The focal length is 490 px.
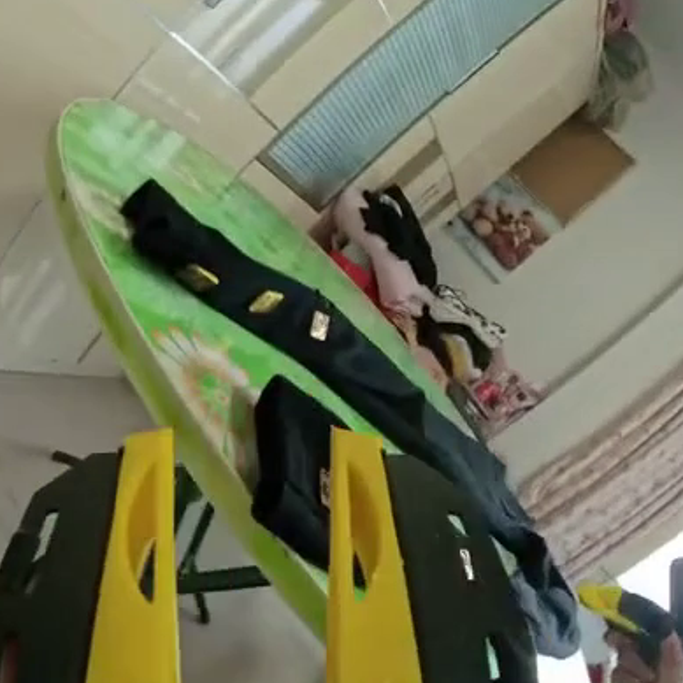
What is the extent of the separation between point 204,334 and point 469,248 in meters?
2.522

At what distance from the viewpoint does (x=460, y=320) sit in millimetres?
2079

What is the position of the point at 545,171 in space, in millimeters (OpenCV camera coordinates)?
(1089, -914, 2513)

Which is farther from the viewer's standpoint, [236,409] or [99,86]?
[99,86]

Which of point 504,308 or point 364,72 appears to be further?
point 504,308

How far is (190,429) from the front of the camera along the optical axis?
176 millimetres

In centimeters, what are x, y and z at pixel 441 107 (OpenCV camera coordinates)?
(33.9, -74.6, 152.4)

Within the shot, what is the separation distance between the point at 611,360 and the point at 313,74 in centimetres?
192.1

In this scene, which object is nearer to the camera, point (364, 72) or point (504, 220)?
point (364, 72)

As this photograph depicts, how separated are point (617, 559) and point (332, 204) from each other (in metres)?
1.995

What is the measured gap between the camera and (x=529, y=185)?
8.312ft

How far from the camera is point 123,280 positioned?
209 millimetres

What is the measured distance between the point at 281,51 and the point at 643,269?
2.117 meters

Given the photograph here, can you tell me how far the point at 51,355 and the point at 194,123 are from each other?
67.9 centimetres

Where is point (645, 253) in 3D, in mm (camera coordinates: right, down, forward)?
(1539, -491, 2312)

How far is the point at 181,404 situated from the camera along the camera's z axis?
0.179 metres

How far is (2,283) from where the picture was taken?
0.839 meters

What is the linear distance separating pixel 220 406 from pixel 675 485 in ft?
8.091

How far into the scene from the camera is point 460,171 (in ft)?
6.604

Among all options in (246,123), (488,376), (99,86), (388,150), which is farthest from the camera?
(488,376)

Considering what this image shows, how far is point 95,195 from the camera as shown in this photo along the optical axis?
258 millimetres

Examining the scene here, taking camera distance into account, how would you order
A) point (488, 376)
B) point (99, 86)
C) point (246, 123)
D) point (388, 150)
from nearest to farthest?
point (99, 86) → point (246, 123) → point (388, 150) → point (488, 376)

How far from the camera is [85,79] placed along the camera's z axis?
67.5 centimetres
